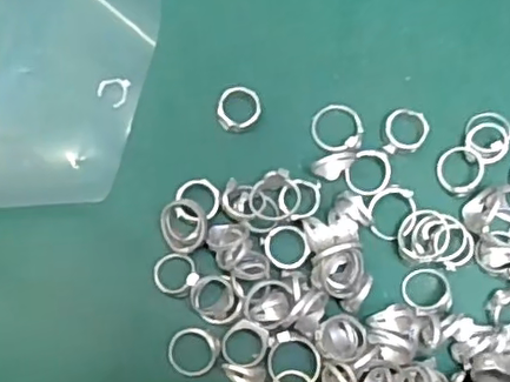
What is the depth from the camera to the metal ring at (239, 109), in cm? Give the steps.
Opposite edges: (238, 85), (238, 133)
Actual size across the line of sight ≈ 2.4 cm
Apparent size = 133 - 85 = 48 px
Focal length ≈ 690 px
Distance = focal length * actual size / apparent size = 690 * 2.4 / 48 = 34.5 cm
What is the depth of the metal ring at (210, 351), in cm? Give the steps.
Opposite edges: (167, 352), (219, 352)
Actual size across the line of sight ≈ 2.5 cm
Apparent size = 219 - 167 = 52 px
Distance = focal length * actual size / apparent size = 690 * 2.5 / 52 = 33.2 cm
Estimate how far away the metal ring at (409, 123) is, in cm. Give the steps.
Opposite edges: (383, 131), (429, 131)
Actual size across the line of sight ≈ 2.4 cm
Apparent size = 429 - 383 = 46 px
Distance = focal length * actual size / apparent size = 690 * 2.4 / 46 = 36.0 cm
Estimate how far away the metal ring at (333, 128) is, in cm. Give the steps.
Opposite edges: (310, 128), (363, 128)
Actual size across the line of sight ≈ 2.7 cm
Apparent size = 363 - 310 = 53 px
Distance = focal length * actual size / apparent size = 690 * 2.7 / 53 = 35.2 cm
